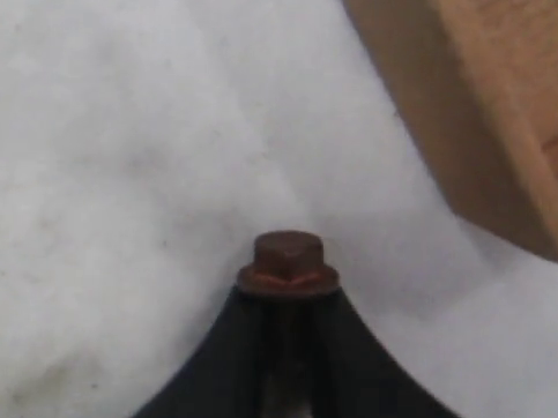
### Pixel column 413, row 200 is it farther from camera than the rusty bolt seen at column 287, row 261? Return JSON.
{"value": true}

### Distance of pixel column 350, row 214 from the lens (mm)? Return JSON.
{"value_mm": 128}

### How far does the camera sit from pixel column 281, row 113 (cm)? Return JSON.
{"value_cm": 12.1}

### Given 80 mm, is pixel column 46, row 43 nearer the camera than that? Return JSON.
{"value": false}

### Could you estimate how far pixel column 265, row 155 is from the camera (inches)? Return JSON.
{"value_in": 4.8}

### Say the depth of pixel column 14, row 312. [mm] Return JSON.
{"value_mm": 115}

